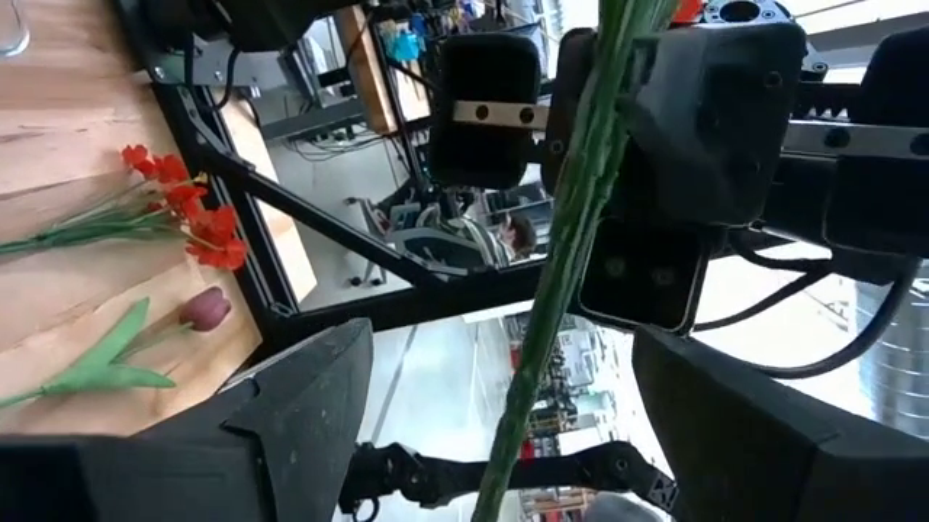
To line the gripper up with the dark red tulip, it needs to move 26.4 cm to the left.
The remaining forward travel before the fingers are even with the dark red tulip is 31.0 cm.
